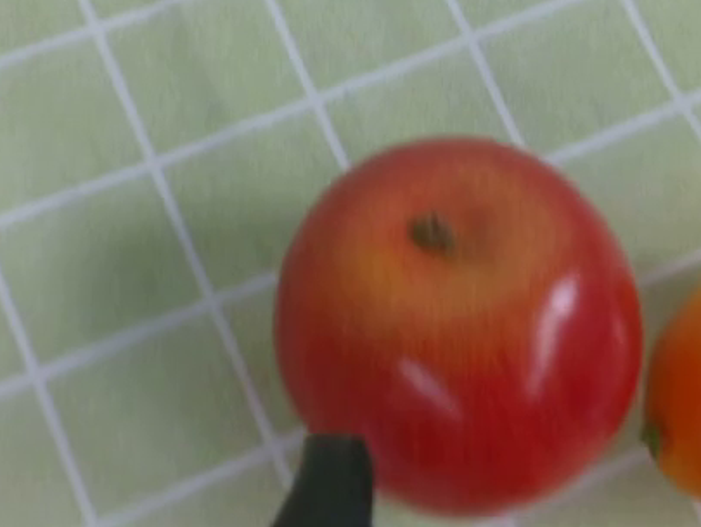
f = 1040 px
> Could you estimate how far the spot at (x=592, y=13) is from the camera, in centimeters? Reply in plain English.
Relative to the camera, the spot at (x=592, y=13) sits at a depth of 31.9 centimeters.
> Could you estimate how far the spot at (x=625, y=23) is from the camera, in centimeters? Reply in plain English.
Relative to the camera, the spot at (x=625, y=23) sits at a depth of 31.9 centimeters.
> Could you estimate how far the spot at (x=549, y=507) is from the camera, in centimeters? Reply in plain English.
Relative to the camera, the spot at (x=549, y=507) sits at a depth of 27.8 centimeters.
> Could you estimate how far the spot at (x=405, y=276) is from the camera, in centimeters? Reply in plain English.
Relative to the camera, the spot at (x=405, y=276) sits at a depth of 21.2 centimeters.
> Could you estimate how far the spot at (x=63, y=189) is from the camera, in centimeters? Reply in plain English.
Relative to the camera, the spot at (x=63, y=189) sits at a depth of 28.3 centimeters.
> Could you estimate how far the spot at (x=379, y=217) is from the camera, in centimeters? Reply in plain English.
Relative to the camera, the spot at (x=379, y=217) sits at a depth of 21.8 centimeters.
